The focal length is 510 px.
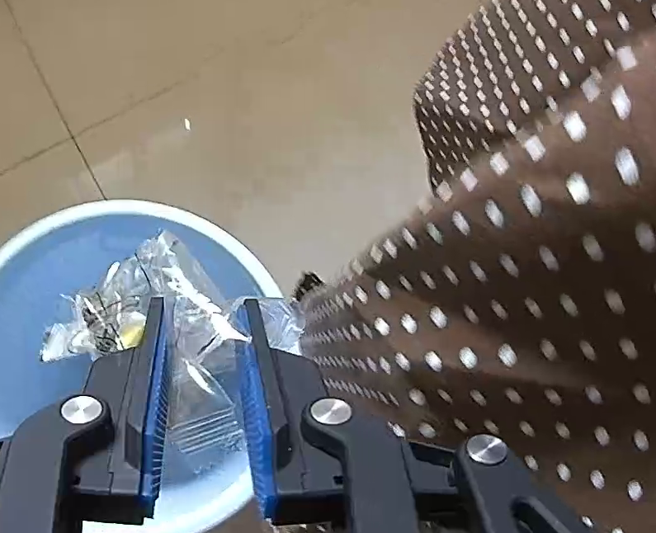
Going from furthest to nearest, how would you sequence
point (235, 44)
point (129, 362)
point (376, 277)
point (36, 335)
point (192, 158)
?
point (235, 44), point (192, 158), point (36, 335), point (376, 277), point (129, 362)

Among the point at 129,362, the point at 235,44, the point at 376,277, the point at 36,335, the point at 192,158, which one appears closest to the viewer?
the point at 129,362

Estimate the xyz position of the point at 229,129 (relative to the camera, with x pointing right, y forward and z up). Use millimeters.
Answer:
(-134, 682, 191)

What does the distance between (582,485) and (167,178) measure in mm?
628

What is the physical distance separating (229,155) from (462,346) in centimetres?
59.1

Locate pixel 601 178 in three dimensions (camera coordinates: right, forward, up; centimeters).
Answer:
(4.8, 7.9, 1.3)

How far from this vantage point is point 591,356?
95mm

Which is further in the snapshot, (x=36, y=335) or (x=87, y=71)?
(x=87, y=71)

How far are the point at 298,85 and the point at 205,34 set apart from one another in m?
0.176

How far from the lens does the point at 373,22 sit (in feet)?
2.641

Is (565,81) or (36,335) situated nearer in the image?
(565,81)

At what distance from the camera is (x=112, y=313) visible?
14.7 cm

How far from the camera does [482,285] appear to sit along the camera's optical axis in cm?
11.7

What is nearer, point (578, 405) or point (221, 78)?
point (578, 405)

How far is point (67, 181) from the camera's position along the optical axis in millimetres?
610

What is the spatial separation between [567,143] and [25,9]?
0.922 metres

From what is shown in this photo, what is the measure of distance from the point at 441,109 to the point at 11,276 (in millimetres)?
313

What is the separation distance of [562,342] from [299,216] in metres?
0.573

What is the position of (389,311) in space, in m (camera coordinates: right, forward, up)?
(0.019, 0.157, -0.014)

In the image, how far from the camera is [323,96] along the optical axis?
73.1cm

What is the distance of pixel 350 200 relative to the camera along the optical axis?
682mm

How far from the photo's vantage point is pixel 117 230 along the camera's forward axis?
0.357m

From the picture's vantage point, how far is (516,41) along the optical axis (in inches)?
7.90
